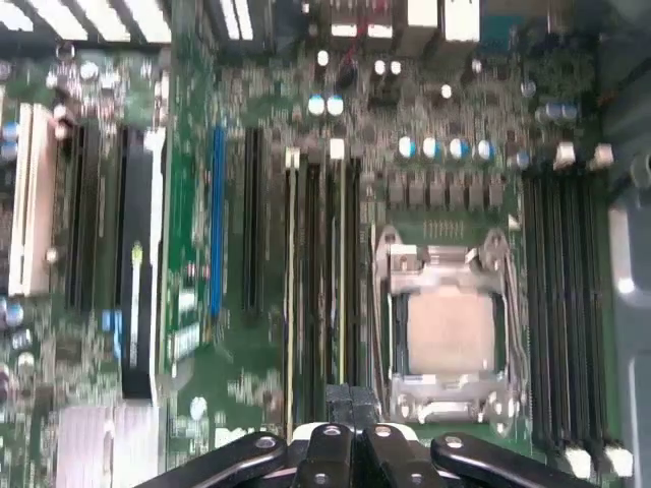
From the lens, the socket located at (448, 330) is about 19.6 cm away.
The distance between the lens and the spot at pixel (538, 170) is 20.7 cm.
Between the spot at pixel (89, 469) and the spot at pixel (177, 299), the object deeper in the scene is the spot at pixel (89, 469).
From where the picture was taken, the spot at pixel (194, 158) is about 15.7 cm away.
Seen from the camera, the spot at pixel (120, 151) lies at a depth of 19.5 cm.
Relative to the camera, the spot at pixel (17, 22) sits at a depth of 18.4 cm.
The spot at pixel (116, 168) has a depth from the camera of 19.7 cm.
